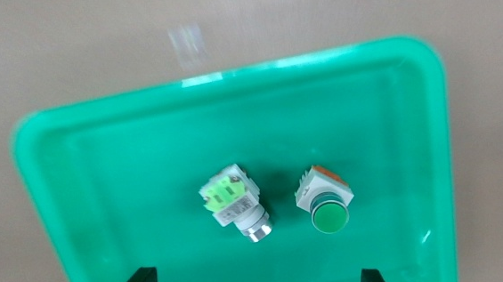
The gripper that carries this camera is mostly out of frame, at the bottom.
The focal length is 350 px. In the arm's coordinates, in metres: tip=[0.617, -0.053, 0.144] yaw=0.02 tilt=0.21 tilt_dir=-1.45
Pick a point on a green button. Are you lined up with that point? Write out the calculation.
Green button: at (331, 215)
Spot straight below the gripper: (266, 167)
Error right in the image ≈ 0.051 m
Error up in the image ≈ -0.022 m
Image right, in the arm's axes = (cos(yaw), sin(yaw)) = (cos(0.02), sin(0.02)) = (1.000, 0.020)
Image up, in the arm's axes = (-sin(yaw), cos(yaw)) = (-0.020, 1.000)
Move = error right × image right + error up × image up = 0.051 × (1.000, 0.020) + (-0.022) × (-0.020, 1.000) = (0.051, -0.021) m
New position = tip + move = (0.617, -0.053) + (0.051, -0.021) = (0.668, -0.074) m
Length of the move = √(0.051² + (-0.021)²) = 0.055 m
Lined up (within 0.02 m)? 0.055 ≥ 0.02, so no
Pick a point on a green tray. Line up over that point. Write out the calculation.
Green tray: at (116, 166)
Spot straight below the gripper: (266, 167)
Error right in the image ≈ -0.130 m
Error up in the image ≈ 0.006 m
Image right, in the arm's axes = (cos(yaw), sin(yaw)) = (cos(0.02), sin(0.02)) = (1.000, 0.020)
Image up, in the arm's axes = (-sin(yaw), cos(yaw)) = (-0.020, 1.000)
Move = error right × image right + error up × image up = -0.130 × (1.000, 0.020) + 0.006 × (-0.020, 1.000) = (-0.130, 0.003) m
New position = tip + move = (0.617, -0.053) + (-0.130, 0.003) = (0.487, -0.050) m
Length of the move = √((-0.130)² + 0.003²) = 0.130 m
Lined up to begin with (within 0.02 m)? 0.130 ≥ 0.02, so no
